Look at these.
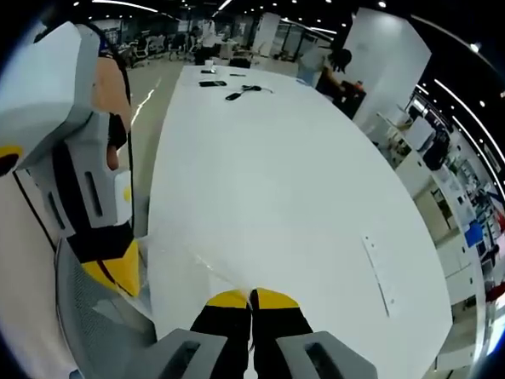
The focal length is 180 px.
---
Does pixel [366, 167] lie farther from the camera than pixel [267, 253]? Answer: Yes
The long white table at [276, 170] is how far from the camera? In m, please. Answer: Around 0.554 m
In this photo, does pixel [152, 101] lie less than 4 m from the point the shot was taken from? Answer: Yes
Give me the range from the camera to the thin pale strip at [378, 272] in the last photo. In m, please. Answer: Around 0.395 m
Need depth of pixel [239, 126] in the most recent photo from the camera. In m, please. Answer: Around 0.672 m
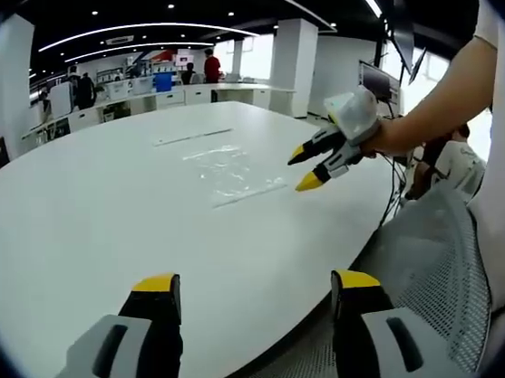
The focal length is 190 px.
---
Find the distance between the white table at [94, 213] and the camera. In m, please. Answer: Around 0.267 m
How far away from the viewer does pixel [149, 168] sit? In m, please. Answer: Around 0.415 m
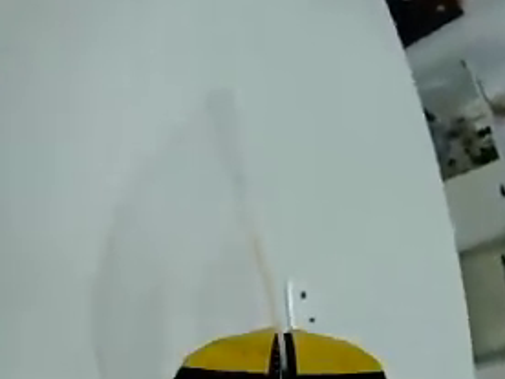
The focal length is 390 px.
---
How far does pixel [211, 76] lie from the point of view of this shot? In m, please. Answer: Around 0.483 m
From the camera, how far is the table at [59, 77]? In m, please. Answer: Around 0.335 m
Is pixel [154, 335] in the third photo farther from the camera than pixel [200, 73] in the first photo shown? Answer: No
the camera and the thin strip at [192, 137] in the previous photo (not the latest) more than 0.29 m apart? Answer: Yes
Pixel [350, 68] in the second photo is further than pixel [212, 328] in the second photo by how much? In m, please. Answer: Around 3.502 m
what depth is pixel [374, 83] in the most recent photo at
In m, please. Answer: Around 0.840 m
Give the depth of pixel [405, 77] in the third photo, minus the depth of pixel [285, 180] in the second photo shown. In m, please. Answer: 0.603 m
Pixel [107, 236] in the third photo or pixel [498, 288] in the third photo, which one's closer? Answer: Pixel [107, 236] in the third photo
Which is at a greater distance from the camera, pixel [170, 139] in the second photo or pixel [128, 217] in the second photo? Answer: Pixel [170, 139] in the second photo
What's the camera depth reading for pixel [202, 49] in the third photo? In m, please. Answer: Around 0.485 m
